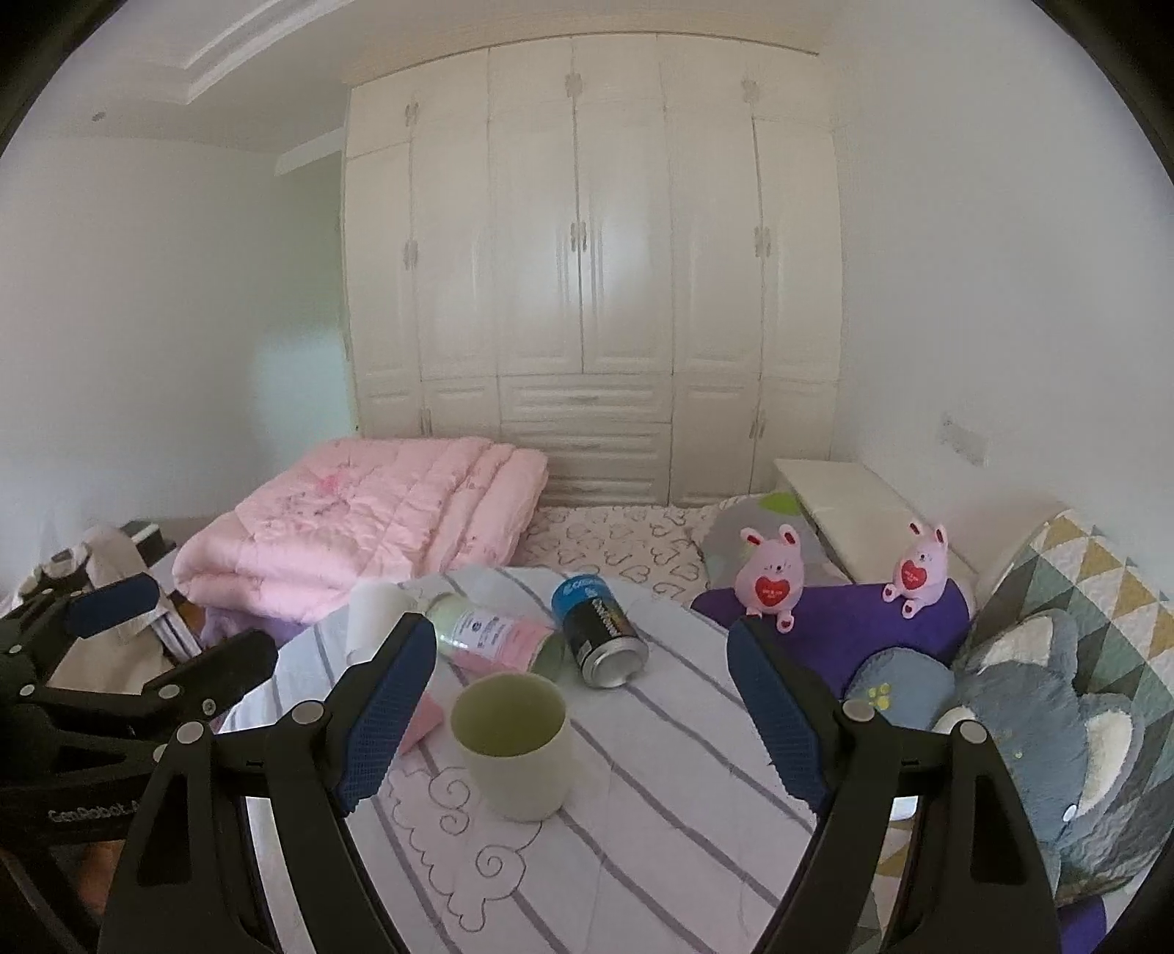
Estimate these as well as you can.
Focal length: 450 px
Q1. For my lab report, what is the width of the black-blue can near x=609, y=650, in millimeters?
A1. 58 mm

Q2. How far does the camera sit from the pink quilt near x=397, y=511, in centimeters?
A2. 114 cm

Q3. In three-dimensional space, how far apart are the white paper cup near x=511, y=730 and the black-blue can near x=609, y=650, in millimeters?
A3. 117 mm

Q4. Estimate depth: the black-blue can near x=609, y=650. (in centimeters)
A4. 38 cm

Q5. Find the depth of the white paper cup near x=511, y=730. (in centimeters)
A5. 29 cm

